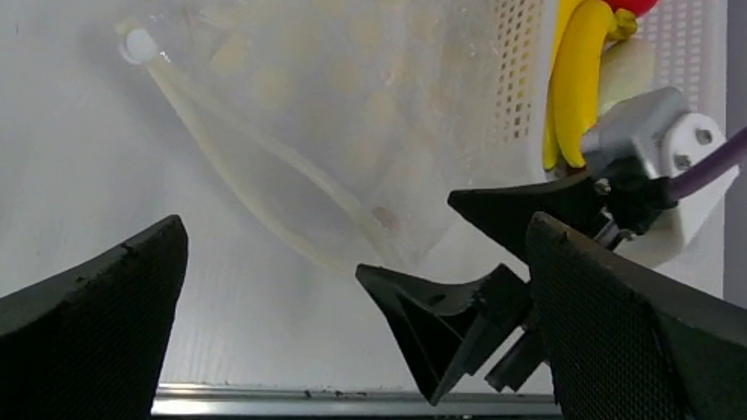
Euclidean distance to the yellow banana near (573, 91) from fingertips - 40.3 cm.
